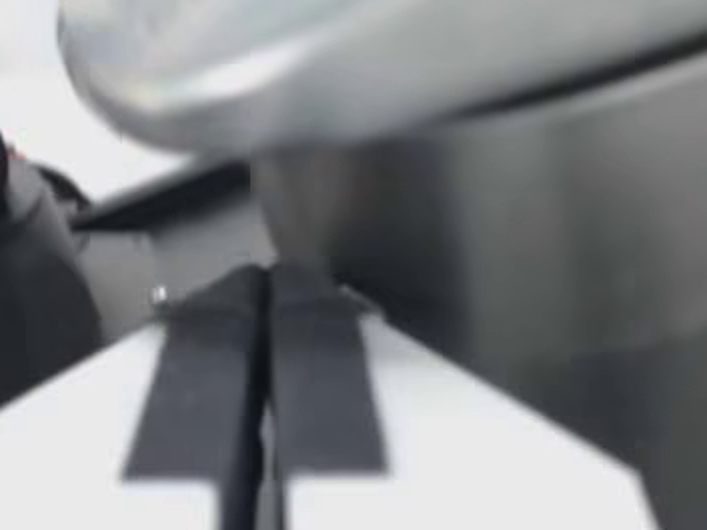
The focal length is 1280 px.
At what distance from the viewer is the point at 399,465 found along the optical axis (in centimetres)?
7.4

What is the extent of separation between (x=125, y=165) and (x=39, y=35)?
149mm

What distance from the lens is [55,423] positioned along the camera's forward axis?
0.259 feet

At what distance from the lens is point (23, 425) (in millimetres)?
78

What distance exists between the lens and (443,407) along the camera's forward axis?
0.082 metres

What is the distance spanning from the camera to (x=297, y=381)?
0.283 ft

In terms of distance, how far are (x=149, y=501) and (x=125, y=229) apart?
74.0 cm

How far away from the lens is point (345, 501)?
69 mm

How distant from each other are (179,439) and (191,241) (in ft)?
2.261

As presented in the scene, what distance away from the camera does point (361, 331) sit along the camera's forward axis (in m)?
0.097

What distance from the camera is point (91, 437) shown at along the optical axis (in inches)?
3.03

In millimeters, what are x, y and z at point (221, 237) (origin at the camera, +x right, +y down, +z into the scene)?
(-78, -17, 756)

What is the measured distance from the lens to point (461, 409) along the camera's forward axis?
82mm

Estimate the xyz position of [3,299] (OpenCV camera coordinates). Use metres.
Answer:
(-0.166, 0.016, 0.595)

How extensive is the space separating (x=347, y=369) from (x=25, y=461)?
24mm

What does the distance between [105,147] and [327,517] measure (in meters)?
0.825

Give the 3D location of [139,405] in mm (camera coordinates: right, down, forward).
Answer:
(-14, 9, 82)

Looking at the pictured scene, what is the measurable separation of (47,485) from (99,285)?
637 mm
